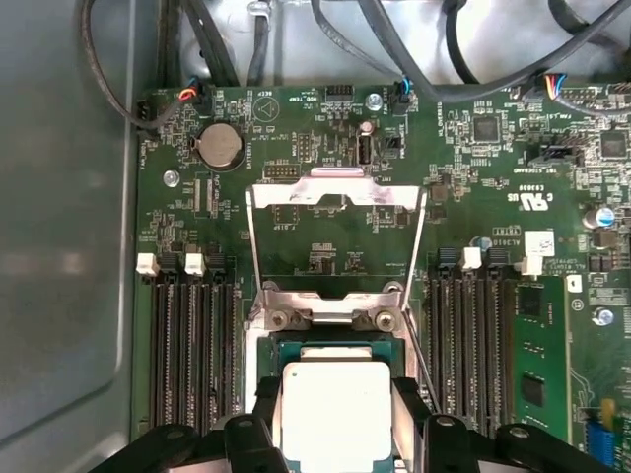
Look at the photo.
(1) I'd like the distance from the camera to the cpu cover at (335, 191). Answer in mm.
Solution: Maybe 134 mm.
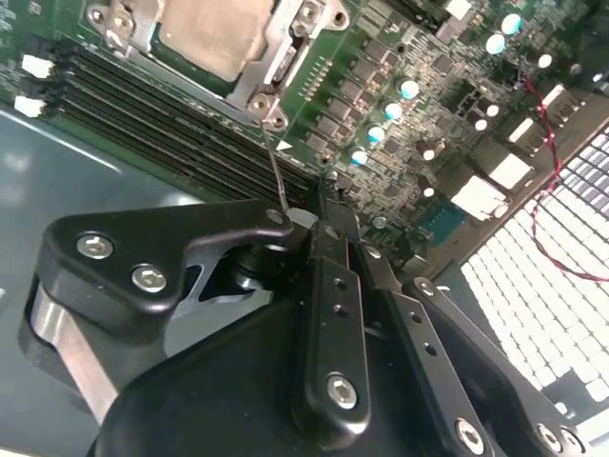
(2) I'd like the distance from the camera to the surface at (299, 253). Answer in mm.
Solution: Maybe 113 mm.
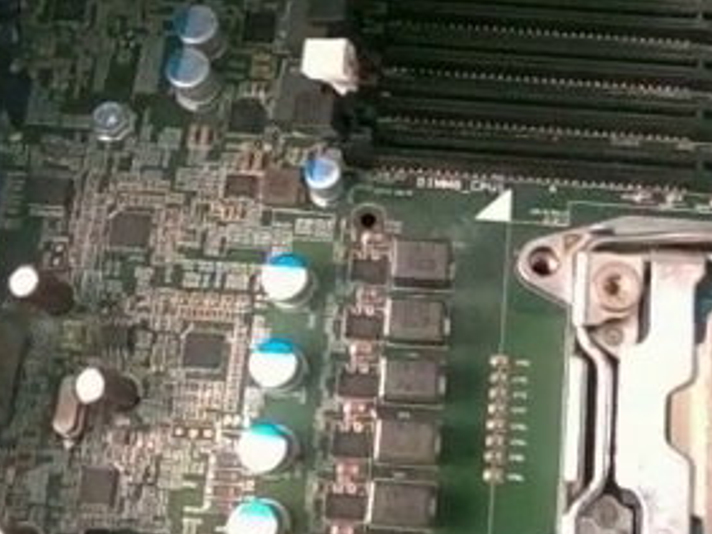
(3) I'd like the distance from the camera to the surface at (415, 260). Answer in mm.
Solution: Maybe 176 mm.
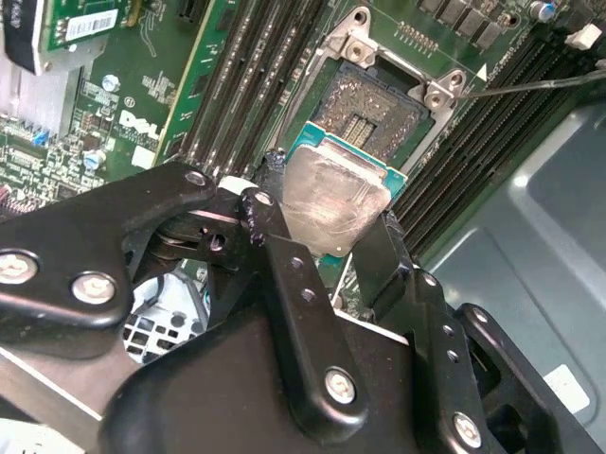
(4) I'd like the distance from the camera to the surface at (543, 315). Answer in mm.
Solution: Maybe 164 mm.
